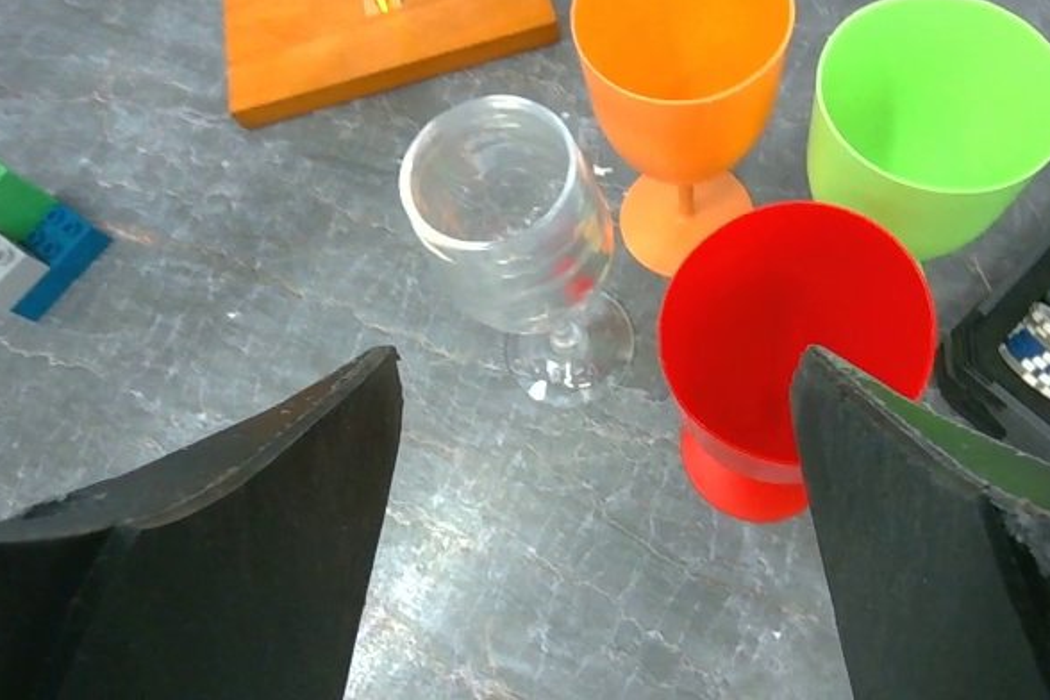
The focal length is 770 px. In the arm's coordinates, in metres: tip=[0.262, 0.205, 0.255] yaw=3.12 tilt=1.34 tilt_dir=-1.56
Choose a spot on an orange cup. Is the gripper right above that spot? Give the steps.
Orange cup: pixel (683, 8)
Going straight down, the gripper lands at: (653, 529)
Error right in the image ≈ 0.024 m
Error up in the image ≈ 0.194 m
Image right, in the arm's axes = (cos(yaw), sin(yaw)) = (cos(3.12), sin(3.12)) = (-1.000, 0.022)
Image up, in the arm's axes = (-sin(yaw), cos(yaw)) = (-0.022, -1.000)
Move = error right * image right + error up * image up = 0.024 * (-1.000, 0.022) + 0.194 * (-0.022, -1.000) = (-0.028, -0.193) m
New position = tip + move = (0.262, 0.205) + (-0.028, -0.193) = (0.234, 0.012) m
Distance to move = sqrt((-0.028)^2 + (-0.193)^2) = 0.195 m
Lined up (within 0.02 m)? 0.195 >= 0.02, so no
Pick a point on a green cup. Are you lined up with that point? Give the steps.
Green cup: pixel (945, 97)
Going straight down, the gripper lands at: (653, 529)
Error right in the image ≈ 0.127 m
Error up in the image ≈ 0.148 m
Image right, in the arm's axes = (cos(yaw), sin(yaw)) = (cos(3.12), sin(3.12)) = (-1.000, 0.022)
Image up, in the arm's axes = (-sin(yaw), cos(yaw)) = (-0.022, -1.000)
Move = error right * image right + error up * image up = 0.127 * (-1.000, 0.022) + 0.148 * (-0.022, -1.000) = (-0.130, -0.145) m
New position = tip + move = (0.262, 0.205) + (-0.130, -0.145) = (0.132, 0.060) m
Distance to move = sqrt((-0.130)^2 + (-0.145)^2) = 0.195 m
Lined up (within 0.02 m)? 0.195 >= 0.02, so no
